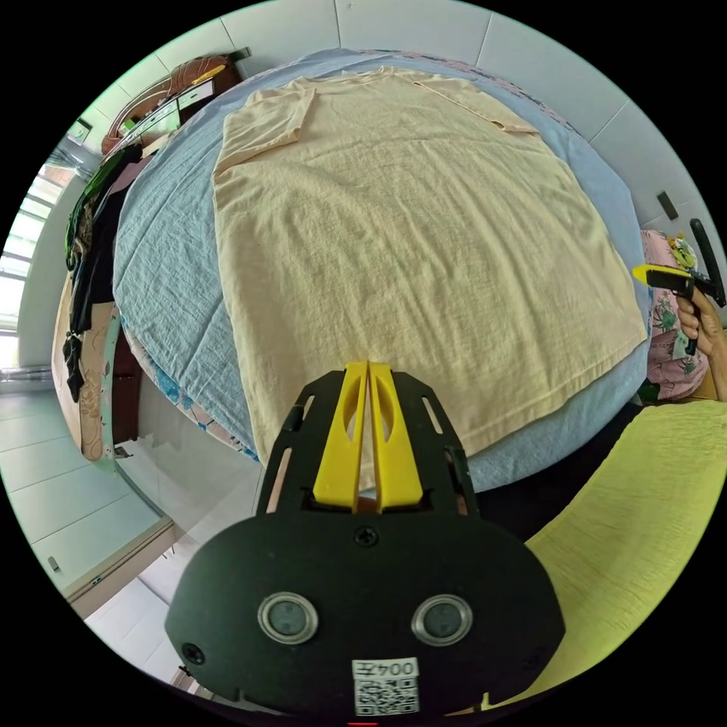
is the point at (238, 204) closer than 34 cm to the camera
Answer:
yes
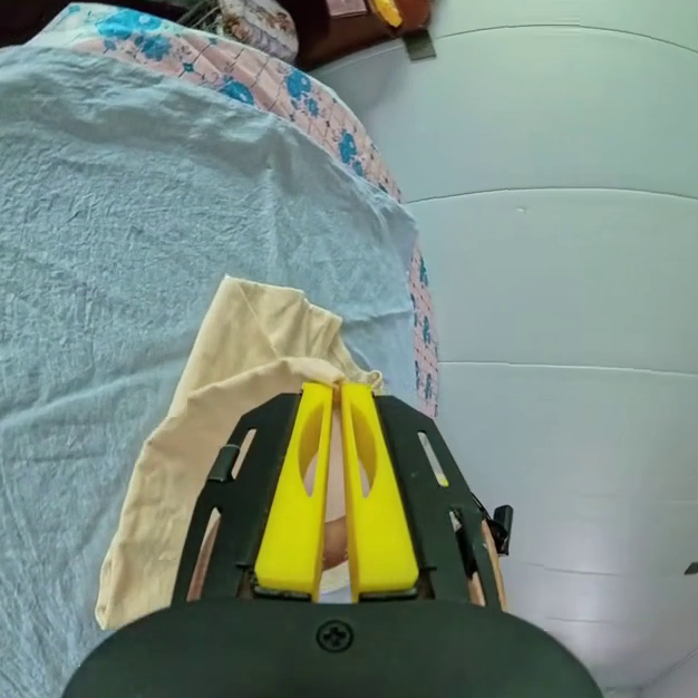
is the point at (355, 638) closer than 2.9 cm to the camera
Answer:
no
